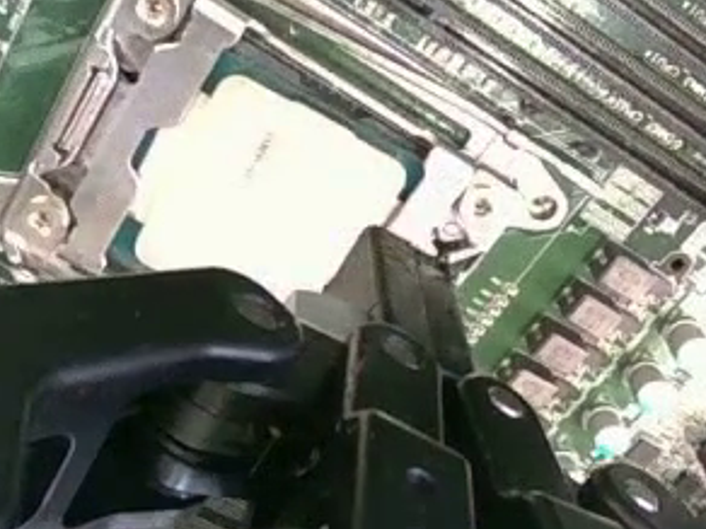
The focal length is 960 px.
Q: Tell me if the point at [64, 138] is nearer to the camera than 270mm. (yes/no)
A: Yes
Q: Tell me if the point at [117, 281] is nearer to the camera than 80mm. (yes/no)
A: No
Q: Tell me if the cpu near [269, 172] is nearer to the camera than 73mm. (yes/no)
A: No
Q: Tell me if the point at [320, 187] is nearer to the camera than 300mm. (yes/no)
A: Yes
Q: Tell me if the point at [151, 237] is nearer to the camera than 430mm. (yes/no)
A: Yes
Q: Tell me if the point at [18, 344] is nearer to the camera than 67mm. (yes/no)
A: No
